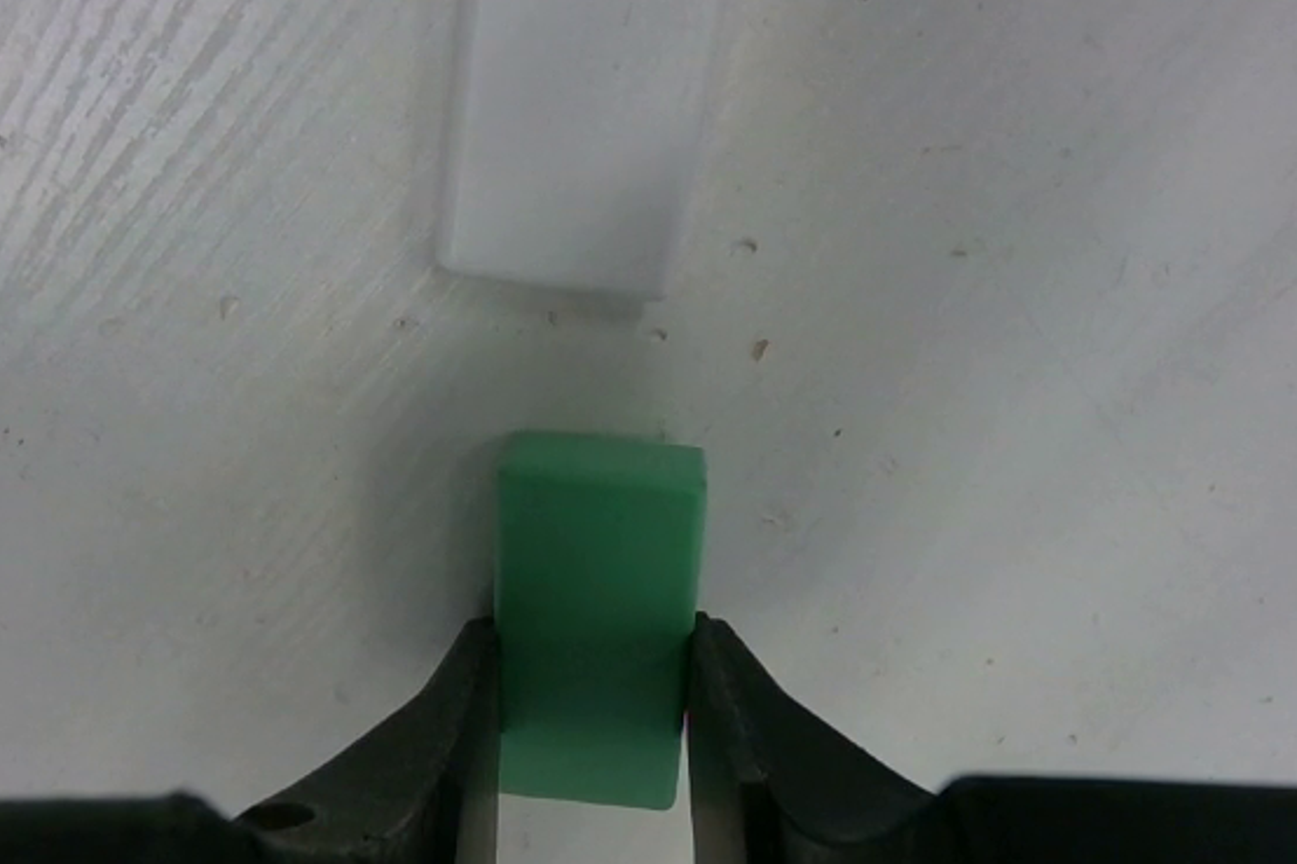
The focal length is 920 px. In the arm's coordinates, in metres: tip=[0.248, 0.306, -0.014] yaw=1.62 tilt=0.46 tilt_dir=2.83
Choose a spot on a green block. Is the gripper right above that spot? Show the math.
Green block: at (602, 513)
Going straight down, the gripper lands at: (604, 614)
Gap right in the picture ≈ -0.002 m
Gap up in the picture ≈ 0.023 m
Picture right, in the arm's axes = (cos(yaw), sin(yaw)) = (cos(1.62), sin(1.62)) = (-0.049, 0.999)
Picture up, in the arm's axes = (-sin(yaw), cos(yaw)) = (-0.999, -0.049)
Move = gap right · picture right + gap up · picture up = -0.002 · (-0.049, 0.999) + 0.023 · (-0.999, -0.049) = (-0.023, -0.003) m
Target = tip + move = (0.248, 0.306) + (-0.023, -0.003) = (0.225, 0.303) m
Distance to move = √((-0.023)² + (-0.003)²) = 0.023 m
Lined up (within 0.02 m)? 0.023 ≥ 0.02, so no
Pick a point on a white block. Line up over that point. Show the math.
White block: at (586, 26)
Going straight down, the gripper lands at: (604, 614)
Gap right in the picture ≈ -0.002 m
Gap up in the picture ≈ 0.084 m
Picture right, in the arm's axes = (cos(yaw), sin(yaw)) = (cos(1.62), sin(1.62)) = (-0.049, 0.999)
Picture up, in the arm's axes = (-sin(yaw), cos(yaw)) = (-0.999, -0.049)
Move = gap right · picture right + gap up · picture up = -0.002 · (-0.049, 0.999) + 0.084 · (-0.999, -0.049) = (-0.084, -0.006) m
Target = tip + move = (0.248, 0.306) + (-0.084, -0.006) = (0.164, 0.300) m
Distance to move = √((-0.084)² + (-0.006)²) = 0.084 m
Already lined up (within 0.02 m)? 0.084 ≥ 0.02, so no
